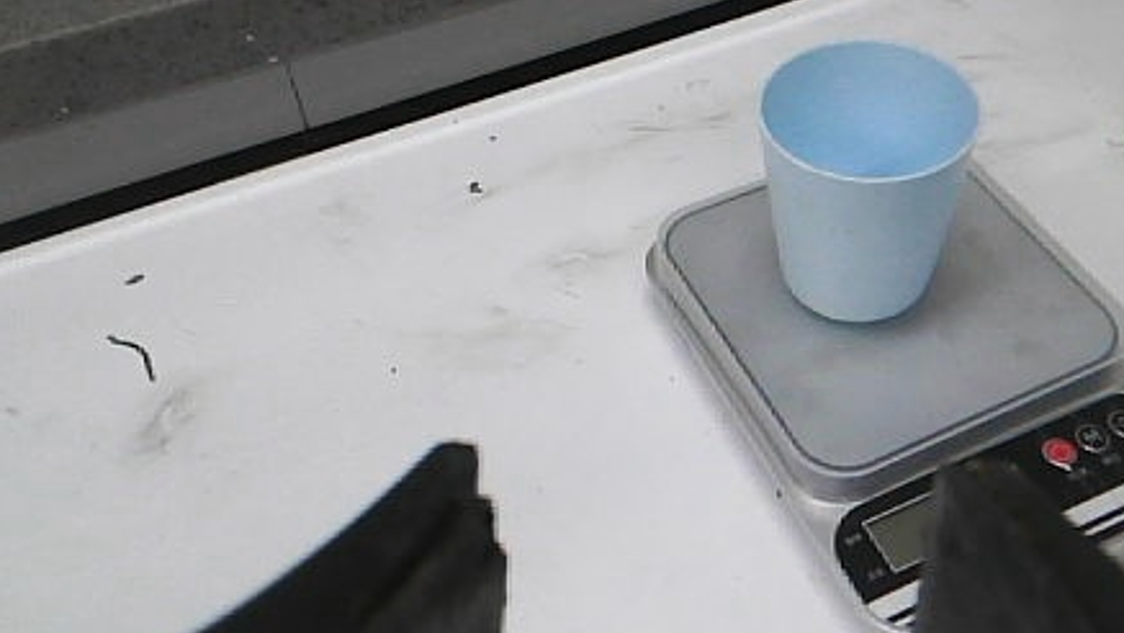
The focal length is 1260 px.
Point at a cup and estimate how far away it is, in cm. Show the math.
Position in the image: (865, 122)
Opposite edges: (870, 42), (870, 320)
Apparent size = 320 - 42 = 278 px
Actual size ≈ 9.9 cm
Distance from the camera = focal length × actual size / apparent size = 1260 × 9.9 / 278 = 44.9 cm
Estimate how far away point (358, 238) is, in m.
0.552
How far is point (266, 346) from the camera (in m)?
0.509
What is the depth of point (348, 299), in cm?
52.6
